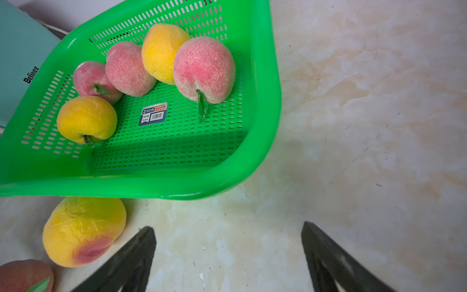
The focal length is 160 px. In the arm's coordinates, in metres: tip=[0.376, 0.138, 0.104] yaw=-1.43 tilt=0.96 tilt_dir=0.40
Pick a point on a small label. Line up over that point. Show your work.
Small label: pixel (153, 113)
Spot straight below the gripper: (258, 232)
Gap right in the image: about -0.167 m
Gap up in the image: about 0.167 m
Image right, in the arm's axes = (cos(yaw), sin(yaw)) = (cos(-1.43), sin(-1.43)) = (0.140, -0.990)
Image up, in the arm's axes = (-sin(yaw), cos(yaw)) = (0.990, 0.140)
Move = gap right * image right + gap up * image up = -0.167 * (0.140, -0.990) + 0.167 * (0.990, 0.140) = (0.142, 0.189) m
Goal = tip + move = (0.376, 0.138) + (0.142, 0.189) = (0.518, 0.327) m
Length of the move = sqrt(0.142^2 + 0.189^2) = 0.236 m
Lined up to begin with (within 0.02 m)? 0.236 >= 0.02, so no
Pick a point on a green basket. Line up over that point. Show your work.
Green basket: pixel (180, 158)
Spot straight below the gripper: (258, 232)
Gap right in the image: about -0.103 m
Gap up in the image: about 0.084 m
Image right, in the arm's axes = (cos(yaw), sin(yaw)) = (cos(-1.43), sin(-1.43)) = (0.140, -0.990)
Image up, in the arm's axes = (-sin(yaw), cos(yaw)) = (0.990, 0.140)
Move = gap right * image right + gap up * image up = -0.103 * (0.140, -0.990) + 0.084 * (0.990, 0.140) = (0.069, 0.114) m
Goal = tip + move = (0.376, 0.138) + (0.069, 0.114) = (0.445, 0.252) m
Length of the move = sqrt(0.069^2 + 0.114^2) = 0.133 m
Lined up to begin with (within 0.02 m)? 0.133 >= 0.02, so no
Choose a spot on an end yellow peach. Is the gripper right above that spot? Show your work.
End yellow peach: pixel (85, 225)
Spot straight below the gripper: (258, 232)
Gap right in the image: about -0.178 m
Gap up in the image: about 0.003 m
Image right, in the arm's axes = (cos(yaw), sin(yaw)) = (cos(-1.43), sin(-1.43)) = (0.140, -0.990)
Image up, in the arm's axes = (-sin(yaw), cos(yaw)) = (0.990, 0.140)
Move = gap right * image right + gap up * image up = -0.178 * (0.140, -0.990) + 0.003 * (0.990, 0.140) = (-0.022, 0.177) m
Goal = tip + move = (0.376, 0.138) + (-0.022, 0.177) = (0.354, 0.315) m
Length of the move = sqrt((-0.022)^2 + 0.177^2) = 0.178 m
Lined up (within 0.02 m)? 0.178 >= 0.02, so no
